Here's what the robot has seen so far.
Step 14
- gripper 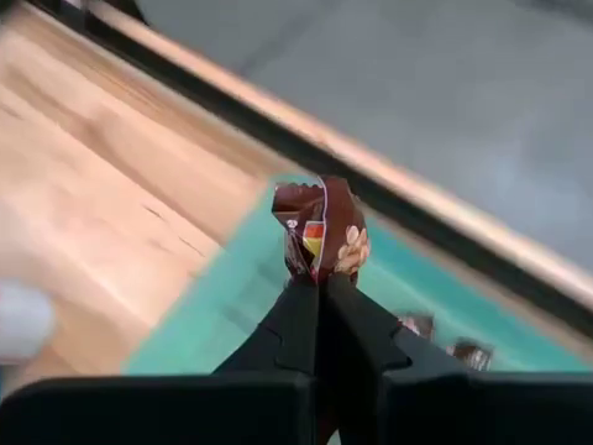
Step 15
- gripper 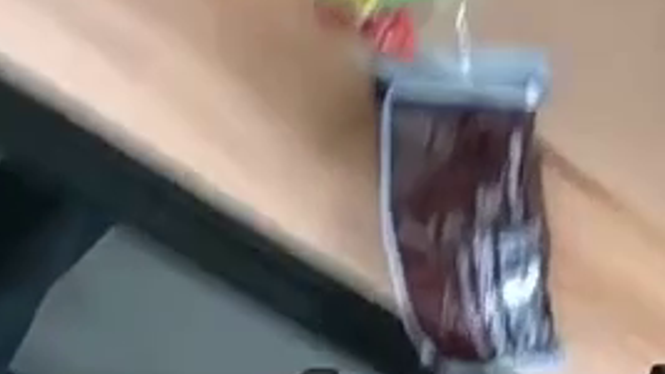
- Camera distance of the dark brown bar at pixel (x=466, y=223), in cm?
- The depth is 13.2cm.
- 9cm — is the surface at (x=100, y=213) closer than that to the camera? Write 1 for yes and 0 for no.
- 0
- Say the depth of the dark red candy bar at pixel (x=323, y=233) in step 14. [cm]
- It's roughly 10.5cm from the lens.
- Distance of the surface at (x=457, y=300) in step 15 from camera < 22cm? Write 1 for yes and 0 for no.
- 1
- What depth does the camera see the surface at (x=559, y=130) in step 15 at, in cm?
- 12.6cm or so.
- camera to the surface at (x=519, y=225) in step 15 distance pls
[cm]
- It's about 13.2cm away.
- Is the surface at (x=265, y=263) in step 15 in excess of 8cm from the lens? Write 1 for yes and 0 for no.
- 1
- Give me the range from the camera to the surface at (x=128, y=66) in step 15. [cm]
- The surface at (x=128, y=66) in step 15 sits about 14.3cm away.
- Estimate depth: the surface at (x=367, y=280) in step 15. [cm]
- It's about 15.6cm away.
